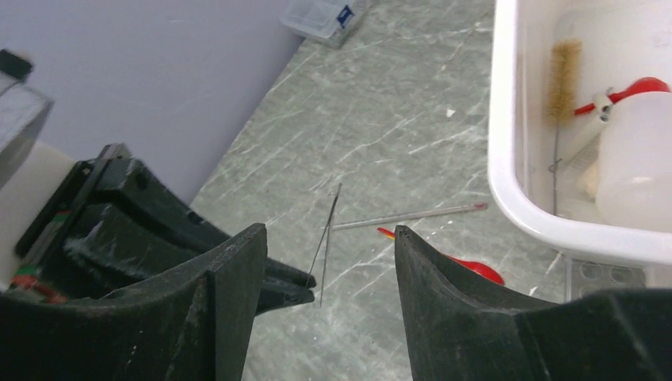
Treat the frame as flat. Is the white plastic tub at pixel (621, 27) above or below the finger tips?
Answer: above
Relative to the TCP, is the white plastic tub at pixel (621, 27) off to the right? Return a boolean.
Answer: true
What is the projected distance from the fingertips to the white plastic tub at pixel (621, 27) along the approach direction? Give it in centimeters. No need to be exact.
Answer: 27
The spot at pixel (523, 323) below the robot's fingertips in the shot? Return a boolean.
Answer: true
